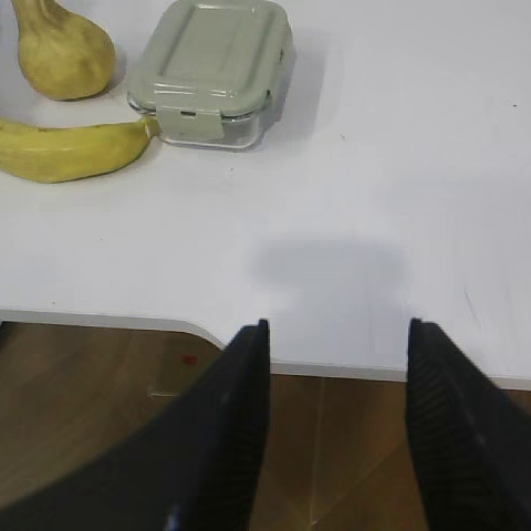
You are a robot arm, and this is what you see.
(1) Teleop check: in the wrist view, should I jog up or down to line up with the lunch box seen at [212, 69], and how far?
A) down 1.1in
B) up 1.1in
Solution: B
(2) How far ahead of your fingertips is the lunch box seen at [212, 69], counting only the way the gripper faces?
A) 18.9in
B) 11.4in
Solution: B
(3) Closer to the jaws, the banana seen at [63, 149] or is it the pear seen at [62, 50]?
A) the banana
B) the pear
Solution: A
